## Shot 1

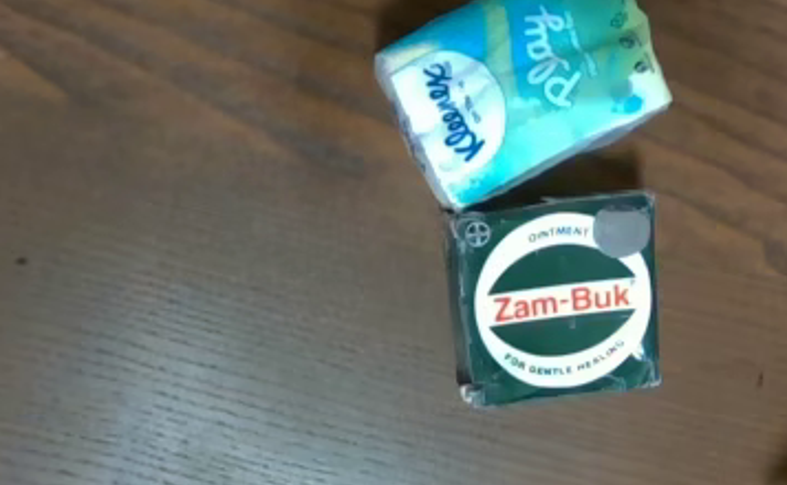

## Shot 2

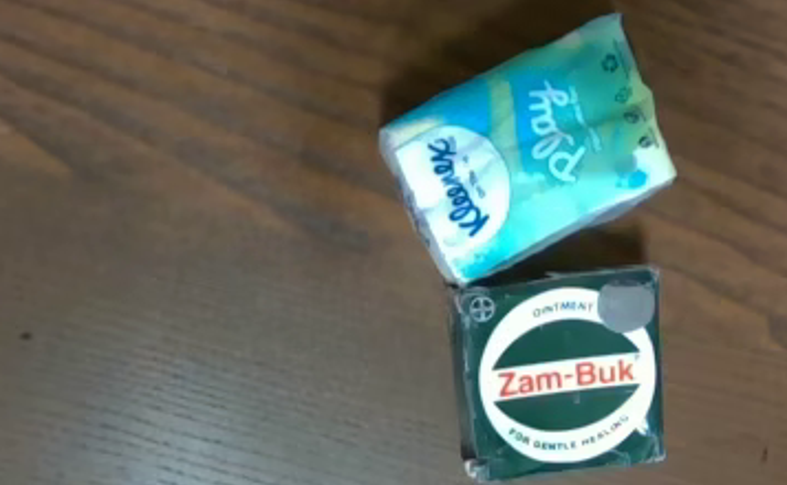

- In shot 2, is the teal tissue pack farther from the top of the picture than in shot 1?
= yes
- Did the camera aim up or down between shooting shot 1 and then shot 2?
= up
